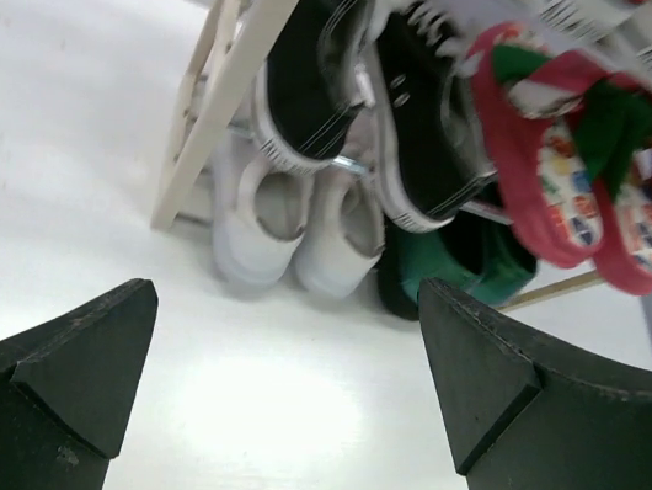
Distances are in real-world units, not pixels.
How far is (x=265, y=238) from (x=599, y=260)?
0.29 m

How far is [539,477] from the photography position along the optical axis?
3.09 inches

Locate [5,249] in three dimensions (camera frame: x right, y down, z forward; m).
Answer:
(-0.269, 0.004, 0.388)

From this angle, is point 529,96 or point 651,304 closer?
point 529,96

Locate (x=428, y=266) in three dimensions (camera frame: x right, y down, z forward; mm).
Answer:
(98, 21, 469)

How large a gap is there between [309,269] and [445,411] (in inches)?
13.16

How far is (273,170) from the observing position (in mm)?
426

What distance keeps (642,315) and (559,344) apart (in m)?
0.85

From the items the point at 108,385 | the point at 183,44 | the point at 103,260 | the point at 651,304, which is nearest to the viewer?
the point at 108,385

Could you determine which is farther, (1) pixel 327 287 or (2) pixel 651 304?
(2) pixel 651 304

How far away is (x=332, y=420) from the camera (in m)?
0.48

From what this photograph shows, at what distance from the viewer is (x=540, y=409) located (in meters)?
0.08

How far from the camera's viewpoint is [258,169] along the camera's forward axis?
41.7 centimetres

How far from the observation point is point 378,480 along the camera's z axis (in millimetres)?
480

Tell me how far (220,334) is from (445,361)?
1.171 ft

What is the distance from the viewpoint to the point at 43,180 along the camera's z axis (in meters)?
0.42

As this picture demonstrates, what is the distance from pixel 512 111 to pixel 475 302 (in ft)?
1.10

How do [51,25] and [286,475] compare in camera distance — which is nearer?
[286,475]

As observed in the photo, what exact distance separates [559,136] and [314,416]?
34.4 cm

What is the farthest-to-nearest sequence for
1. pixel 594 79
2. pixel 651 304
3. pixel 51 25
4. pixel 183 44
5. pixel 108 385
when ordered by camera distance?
pixel 651 304, pixel 183 44, pixel 51 25, pixel 594 79, pixel 108 385

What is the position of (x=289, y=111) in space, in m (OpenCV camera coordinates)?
(-0.021, -0.078, 0.278)

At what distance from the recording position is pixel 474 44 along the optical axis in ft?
1.50

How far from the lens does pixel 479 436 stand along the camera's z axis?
10.4 centimetres
